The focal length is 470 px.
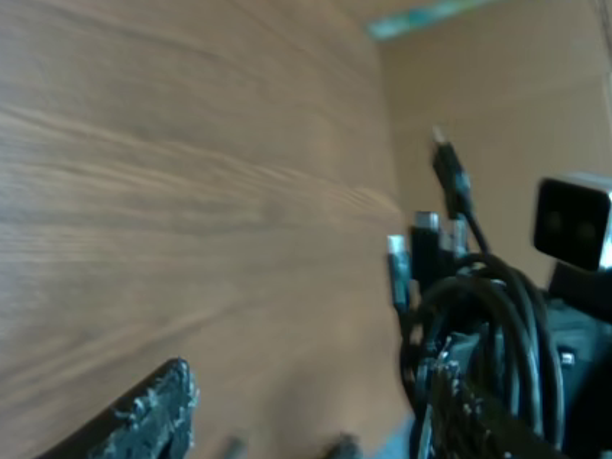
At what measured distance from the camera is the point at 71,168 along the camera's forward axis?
0.357m

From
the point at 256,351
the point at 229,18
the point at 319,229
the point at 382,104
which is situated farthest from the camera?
the point at 382,104

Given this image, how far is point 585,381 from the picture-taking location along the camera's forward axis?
0.696 ft

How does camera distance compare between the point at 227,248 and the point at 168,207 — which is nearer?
the point at 168,207

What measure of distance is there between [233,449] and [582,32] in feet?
3.084

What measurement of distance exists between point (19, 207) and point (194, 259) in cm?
16.9

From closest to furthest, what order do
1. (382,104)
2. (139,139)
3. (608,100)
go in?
(139,139), (608,100), (382,104)

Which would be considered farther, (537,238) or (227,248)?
(227,248)

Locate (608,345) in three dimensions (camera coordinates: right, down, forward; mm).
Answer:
(139, 53, 212)

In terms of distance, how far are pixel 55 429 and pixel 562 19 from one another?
1037mm

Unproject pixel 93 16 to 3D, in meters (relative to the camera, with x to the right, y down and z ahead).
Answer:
(-0.178, -0.178, 0.392)

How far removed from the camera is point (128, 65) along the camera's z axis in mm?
419

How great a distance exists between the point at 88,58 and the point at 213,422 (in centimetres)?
33.9

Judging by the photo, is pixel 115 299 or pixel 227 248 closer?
pixel 115 299

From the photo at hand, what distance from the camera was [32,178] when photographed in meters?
0.329

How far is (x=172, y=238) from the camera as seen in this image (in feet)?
1.435

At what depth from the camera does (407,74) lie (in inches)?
41.18

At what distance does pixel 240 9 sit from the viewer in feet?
1.943

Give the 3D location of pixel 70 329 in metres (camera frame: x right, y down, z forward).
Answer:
(-0.167, 0.071, 0.338)

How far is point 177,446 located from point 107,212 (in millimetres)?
326

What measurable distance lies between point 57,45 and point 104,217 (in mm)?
136

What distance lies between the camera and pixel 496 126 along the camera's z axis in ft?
3.119

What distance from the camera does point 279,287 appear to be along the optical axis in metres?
0.580
